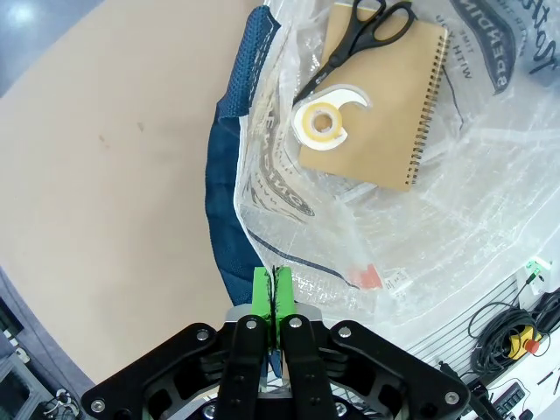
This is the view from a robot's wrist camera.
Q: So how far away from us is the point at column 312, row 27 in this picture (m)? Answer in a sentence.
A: In this image, the depth of the point at column 312, row 27 is roughly 0.335 m.
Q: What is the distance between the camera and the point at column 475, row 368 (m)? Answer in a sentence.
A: The point at column 475, row 368 sits 0.740 m from the camera.
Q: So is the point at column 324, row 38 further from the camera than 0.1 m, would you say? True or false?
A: true
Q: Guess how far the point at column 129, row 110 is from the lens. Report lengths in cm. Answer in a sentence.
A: The estimated depth of the point at column 129, row 110 from the camera is 36.1 cm.
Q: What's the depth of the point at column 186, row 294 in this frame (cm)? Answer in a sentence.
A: Looking through the camera, the point at column 186, row 294 is about 43.5 cm away.
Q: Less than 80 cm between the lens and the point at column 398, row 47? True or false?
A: true
